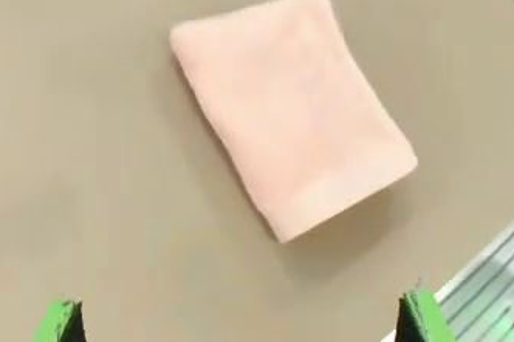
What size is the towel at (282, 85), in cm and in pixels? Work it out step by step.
Real span ≈ 24.2 cm
Opposite edges: (240, 9), (350, 207)
Span in pixels = √((350 − 240)² + (207 − 9)²) = 227 px
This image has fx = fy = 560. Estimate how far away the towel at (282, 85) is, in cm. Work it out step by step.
Depth = focal length × real span / span in pixels = 560 × 24.2 / 227 = 59.7 cm
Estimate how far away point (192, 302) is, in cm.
52.0
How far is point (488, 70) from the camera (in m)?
0.814
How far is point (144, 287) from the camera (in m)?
0.509
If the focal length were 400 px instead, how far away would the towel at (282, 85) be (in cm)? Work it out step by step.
Depth = focal length × real span / span in pixels = 400 × 24.2 / 227 = 42.6 cm
